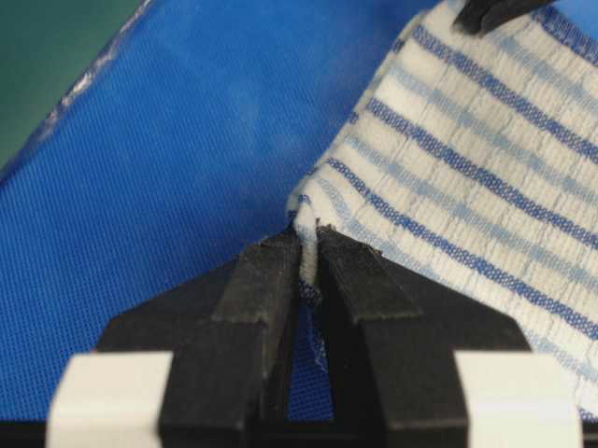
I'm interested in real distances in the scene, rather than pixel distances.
The direct distance between the spot at (461,40) and the spot at (271,57) works out to 7 cm.
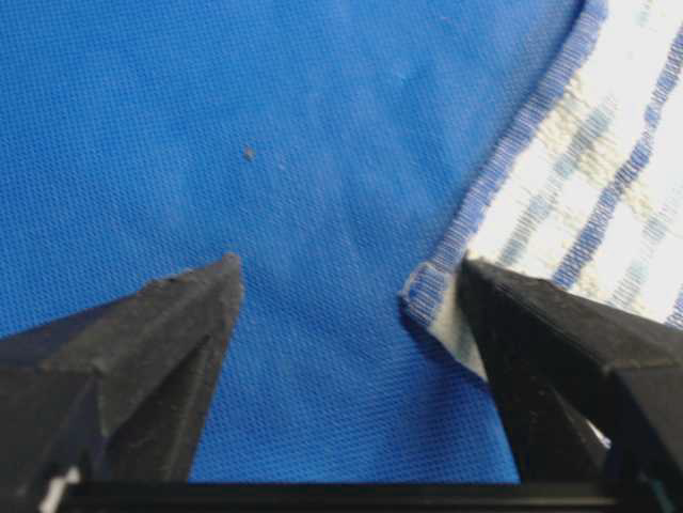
The direct distance between the spot at (267,314) and the spot at (107,105) works out to 6 cm.
